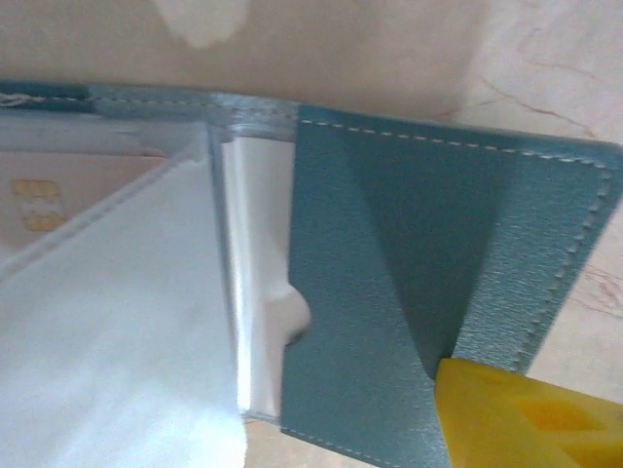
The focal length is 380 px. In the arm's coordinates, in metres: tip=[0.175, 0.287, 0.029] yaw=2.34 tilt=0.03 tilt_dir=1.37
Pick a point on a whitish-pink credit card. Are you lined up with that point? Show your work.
Whitish-pink credit card: at (69, 196)
Going straight down, the gripper lands at: (312, 351)
Error right in the picture ≈ -0.048 m
Error up in the picture ≈ 0.047 m
Picture right, in the arm's axes = (cos(yaw), sin(yaw)) = (cos(2.34), sin(2.34)) = (-0.696, 0.718)
Picture up, in the arm's axes = (-sin(yaw), cos(yaw)) = (-0.718, -0.696)
Move = error right × picture right + error up × picture up = -0.048 × (-0.696, 0.718) + 0.047 × (-0.718, -0.696) = (0.000, -0.067) m
New position = tip + move = (0.175, 0.287) + (0.000, -0.067) = (0.175, 0.220) m
Length of the move = √(0.000² + (-0.067)²) = 0.067 m
Lined up (within 0.02 m)? 0.067 ≥ 0.02, so no
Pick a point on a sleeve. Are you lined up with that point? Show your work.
Sleeve: at (255, 292)
Going straight down, the gripper lands at: (312, 351)
Error right in the picture ≈ -0.014 m
Error up in the picture ≈ 0.015 m
Picture right, in the arm's axes = (cos(yaw), sin(yaw)) = (cos(2.34), sin(2.34)) = (-0.696, 0.718)
Picture up, in the arm's axes = (-sin(yaw), cos(yaw)) = (-0.718, -0.696)
Move = error right × picture right + error up × picture up = -0.014 × (-0.696, 0.718) + 0.015 × (-0.718, -0.696) = (-0.001, -0.020) m
New position = tip + move = (0.175, 0.287) + (-0.001, -0.020) = (0.174, 0.267) m
Length of the move = √((-0.001)² + (-0.020)²) = 0.02002 m
Lined up (within 0.02 m)? 0.02002 ≥ 0.02, so no
